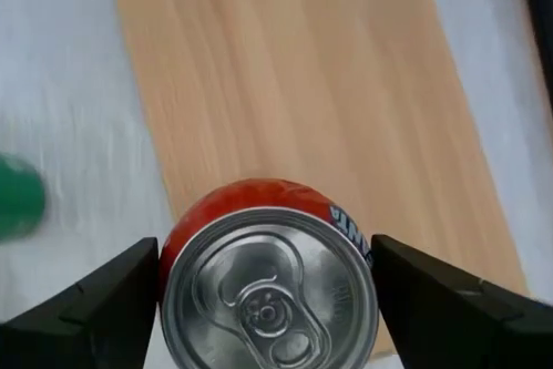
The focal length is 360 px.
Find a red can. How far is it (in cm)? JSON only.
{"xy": [268, 304], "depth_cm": 9.1}
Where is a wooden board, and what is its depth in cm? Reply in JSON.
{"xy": [300, 90], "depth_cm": 23.2}
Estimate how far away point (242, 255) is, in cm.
9.1
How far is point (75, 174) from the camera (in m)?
0.275
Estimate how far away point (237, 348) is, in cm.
9.3
